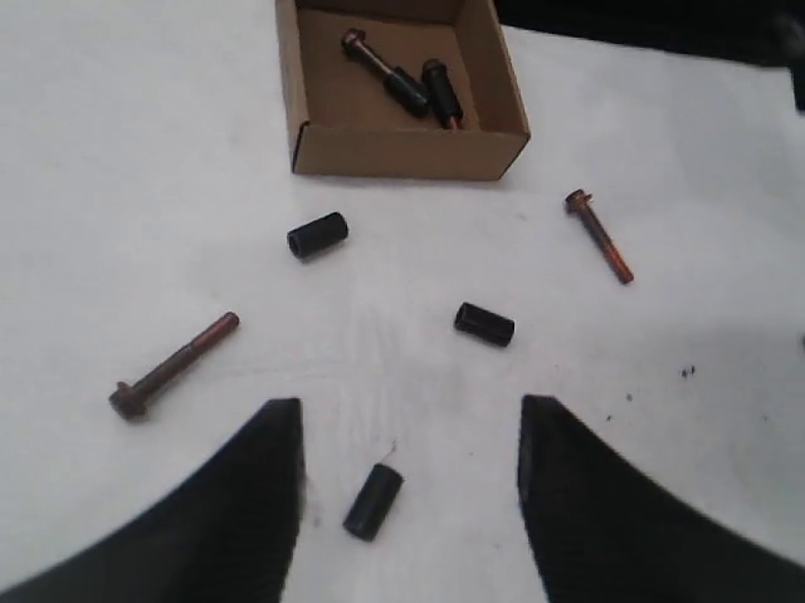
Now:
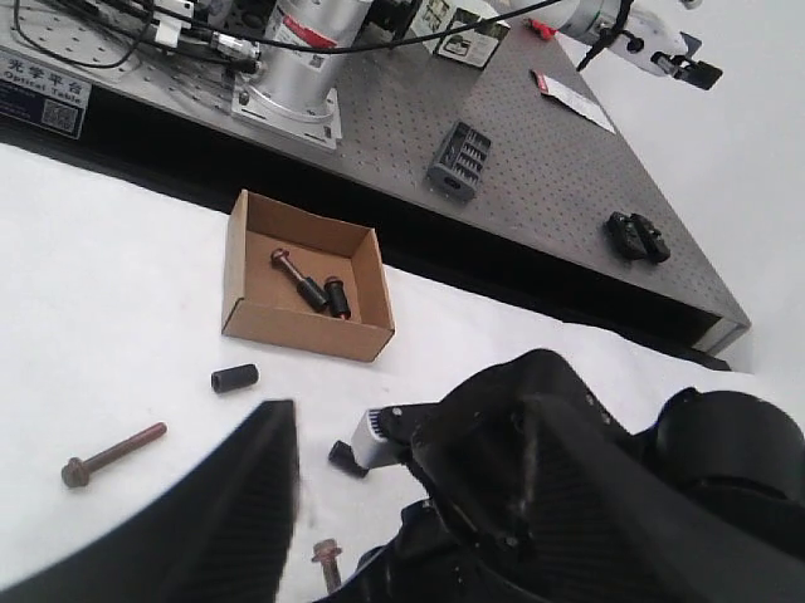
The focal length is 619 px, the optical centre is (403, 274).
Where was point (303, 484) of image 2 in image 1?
[427, 365]
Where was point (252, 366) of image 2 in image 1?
[337, 215]
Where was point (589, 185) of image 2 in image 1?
out of view
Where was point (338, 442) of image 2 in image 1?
[465, 305]
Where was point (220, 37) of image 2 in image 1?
out of view
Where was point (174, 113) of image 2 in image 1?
out of view
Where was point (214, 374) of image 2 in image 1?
[290, 235]
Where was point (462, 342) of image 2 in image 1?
[623, 126]
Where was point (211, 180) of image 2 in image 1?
out of view
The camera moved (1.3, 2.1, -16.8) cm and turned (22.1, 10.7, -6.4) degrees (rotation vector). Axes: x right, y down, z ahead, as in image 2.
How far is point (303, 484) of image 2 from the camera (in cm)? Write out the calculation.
In image 1: (427, 365)
Lens distortion: small
Without the rotation = (427, 365) rotated by (-22.1, -10.7, 6.4) degrees = (277, 637)
Parallax in y = 637 - 484 = 153 px
Pixels from centre = 637 - 274 = 363 px
Depth = (focal length · move down - pixels from centre · move ahead) / parallax = (619 · 2.1 - 363 · (-16.8)) / 153 = (1299.9 - (-6098.4)) / 153 = 7398.3 / 153 = 48.4 cm
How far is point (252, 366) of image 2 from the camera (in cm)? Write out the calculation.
In image 1: (337, 215)
Lens distortion: small
Without the rotation = (337, 215) rotated by (-22.1, -10.7, 6.4) degrees = (204, 447)
Parallax in y = 447 - 366 = 81 px
Pixels from centre = 447 - 274 = 173 px
Depth = (focal length · move down - pixels from centre · move ahead) / parallax = (619 · 2.1 - 173 · (-16.8)) / 81 = (1299.9 - (-2906.4)) / 81 = 4206.3 / 81 = 51.9 cm
